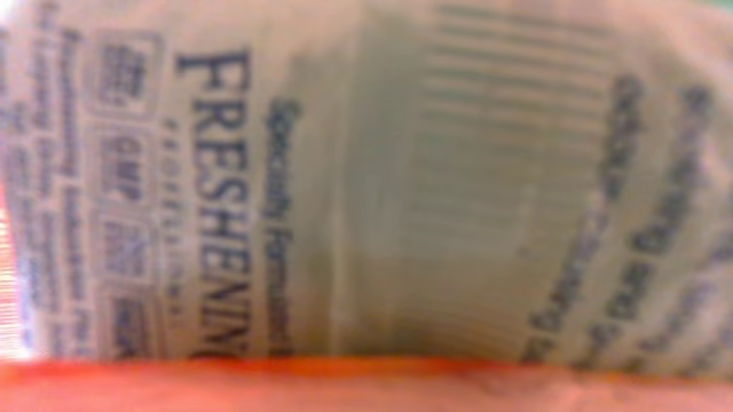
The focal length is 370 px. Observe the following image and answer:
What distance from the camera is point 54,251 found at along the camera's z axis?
63 mm

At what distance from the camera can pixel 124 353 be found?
66 mm

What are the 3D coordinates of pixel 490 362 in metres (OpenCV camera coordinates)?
(0.022, 0.028, 0.067)

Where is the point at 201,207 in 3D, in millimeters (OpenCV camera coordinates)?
(-28, 0, 62)

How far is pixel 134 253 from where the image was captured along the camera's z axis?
0.208 feet

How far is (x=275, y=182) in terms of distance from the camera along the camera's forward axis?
6.0 cm

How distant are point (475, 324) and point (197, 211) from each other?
0.05 metres

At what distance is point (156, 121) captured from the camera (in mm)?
60

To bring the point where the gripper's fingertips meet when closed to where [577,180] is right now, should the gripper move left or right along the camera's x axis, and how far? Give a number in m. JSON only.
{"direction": "right", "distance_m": 0.034}

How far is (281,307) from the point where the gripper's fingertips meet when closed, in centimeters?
3.6

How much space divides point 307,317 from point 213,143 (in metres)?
0.03

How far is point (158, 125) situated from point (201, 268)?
25 mm

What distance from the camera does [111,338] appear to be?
0.07 m

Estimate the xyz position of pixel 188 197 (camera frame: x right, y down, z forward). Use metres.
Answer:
(-0.030, -0.002, 0.062)

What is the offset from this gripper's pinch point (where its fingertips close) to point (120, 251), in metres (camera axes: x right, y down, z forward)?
(-0.041, -0.026, -0.032)

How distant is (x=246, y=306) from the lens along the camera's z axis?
2.59 inches

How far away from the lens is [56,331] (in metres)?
0.07

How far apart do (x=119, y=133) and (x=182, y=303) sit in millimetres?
31

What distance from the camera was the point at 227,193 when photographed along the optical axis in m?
0.06

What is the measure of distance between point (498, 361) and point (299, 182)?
1.87 inches

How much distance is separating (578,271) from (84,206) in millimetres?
83
